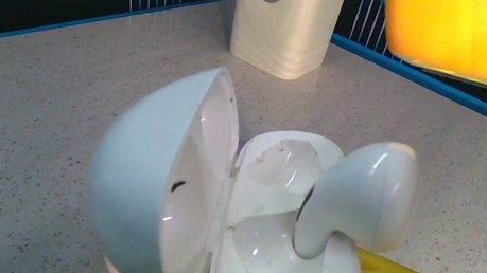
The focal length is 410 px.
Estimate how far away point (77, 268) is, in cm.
27.9
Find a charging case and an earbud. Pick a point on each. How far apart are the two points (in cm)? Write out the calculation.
Charging case: at (191, 211), depth ≈ 6.0 cm
Earbud: at (364, 197), depth ≈ 5.2 cm
Gap in the image plane ≈ 2.4 cm
Depth gap = 6.0 − 5.2 = 0.8 cm
Total distance = √(gap in the image plane² + depth gap²) = √(2.4² + 0.8²) = 2.5 cm
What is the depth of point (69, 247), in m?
0.291
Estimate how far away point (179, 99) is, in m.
0.062
